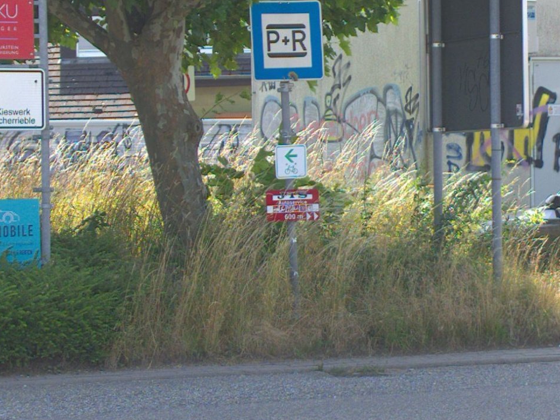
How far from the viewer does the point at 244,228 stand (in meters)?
16.6

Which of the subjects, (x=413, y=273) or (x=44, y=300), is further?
(x=413, y=273)

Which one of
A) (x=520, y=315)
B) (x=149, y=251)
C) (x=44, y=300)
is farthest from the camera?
(x=149, y=251)

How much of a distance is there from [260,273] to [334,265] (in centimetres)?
133

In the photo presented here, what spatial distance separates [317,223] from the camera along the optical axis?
14839 mm

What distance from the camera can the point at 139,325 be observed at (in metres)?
14.0

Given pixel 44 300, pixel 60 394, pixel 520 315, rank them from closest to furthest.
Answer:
1. pixel 60 394
2. pixel 44 300
3. pixel 520 315

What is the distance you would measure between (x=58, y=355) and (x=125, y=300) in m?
0.69

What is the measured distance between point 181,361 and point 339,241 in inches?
105

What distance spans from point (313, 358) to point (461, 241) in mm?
2216

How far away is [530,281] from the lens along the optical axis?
1541 centimetres

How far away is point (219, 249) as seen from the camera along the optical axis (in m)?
14.3

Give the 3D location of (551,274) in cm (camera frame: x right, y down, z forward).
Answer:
(209, 50, 1561)

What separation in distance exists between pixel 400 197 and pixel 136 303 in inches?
261

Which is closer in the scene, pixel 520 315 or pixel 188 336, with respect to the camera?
pixel 188 336

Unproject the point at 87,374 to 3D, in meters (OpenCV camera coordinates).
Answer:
(-1.28, 1.09, 13.46)

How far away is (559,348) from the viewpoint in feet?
49.0

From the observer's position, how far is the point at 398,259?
15522 millimetres

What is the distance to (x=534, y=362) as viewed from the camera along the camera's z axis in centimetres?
1447

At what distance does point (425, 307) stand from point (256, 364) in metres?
1.56

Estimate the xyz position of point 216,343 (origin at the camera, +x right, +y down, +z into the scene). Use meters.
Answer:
(-0.44, 0.94, 14.21)

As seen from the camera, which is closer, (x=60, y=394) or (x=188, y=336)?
(x=60, y=394)

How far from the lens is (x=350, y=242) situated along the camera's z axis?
17245 millimetres
